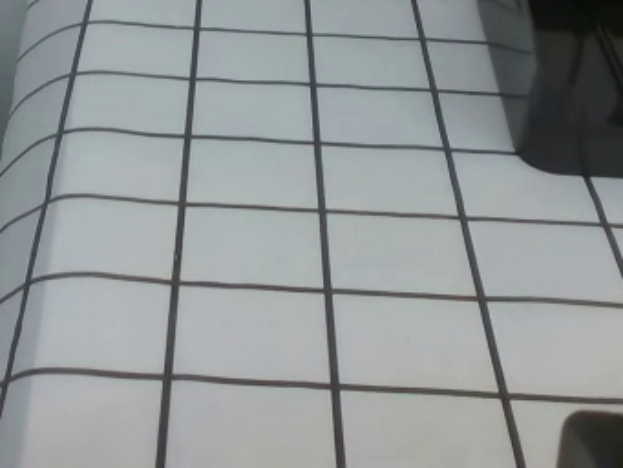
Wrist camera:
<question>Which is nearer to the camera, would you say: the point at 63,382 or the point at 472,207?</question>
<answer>The point at 63,382</answer>
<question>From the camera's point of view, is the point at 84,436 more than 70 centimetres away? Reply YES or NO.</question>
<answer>NO</answer>
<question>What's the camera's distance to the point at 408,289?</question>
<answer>~36.9 centimetres</answer>
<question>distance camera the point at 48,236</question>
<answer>~37.5 centimetres</answer>
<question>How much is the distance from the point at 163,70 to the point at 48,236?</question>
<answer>~11.0 centimetres</answer>
